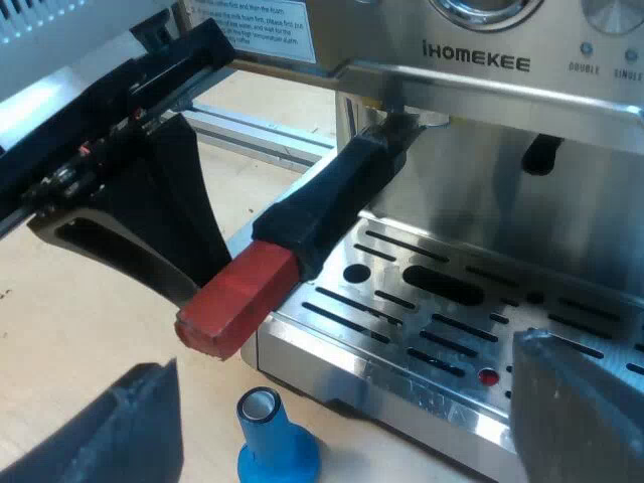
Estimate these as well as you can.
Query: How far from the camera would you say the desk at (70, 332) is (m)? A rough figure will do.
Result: 0.49 m, roughly.
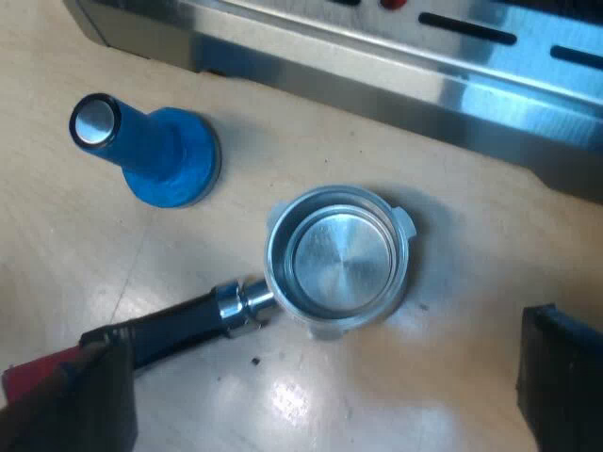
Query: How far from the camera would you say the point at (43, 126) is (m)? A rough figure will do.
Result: 0.32 m, roughly.
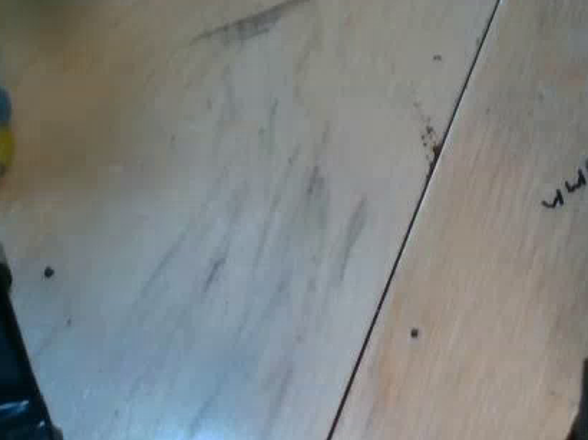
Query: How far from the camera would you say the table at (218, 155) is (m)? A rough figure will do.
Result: 0.35 m, roughly.
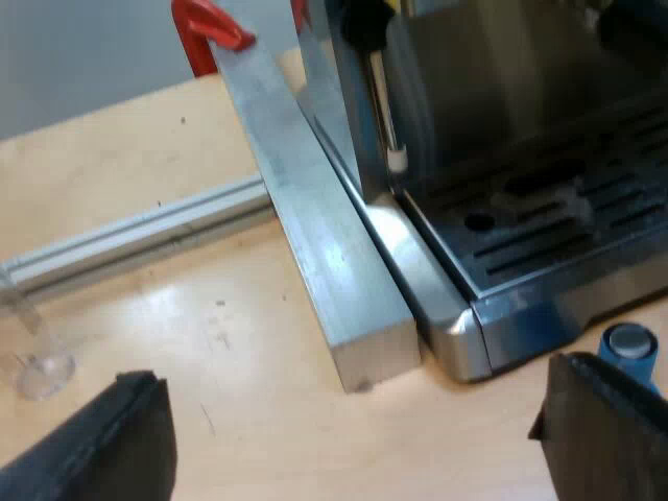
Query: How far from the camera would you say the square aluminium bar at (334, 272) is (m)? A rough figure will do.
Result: 0.40 m, roughly.
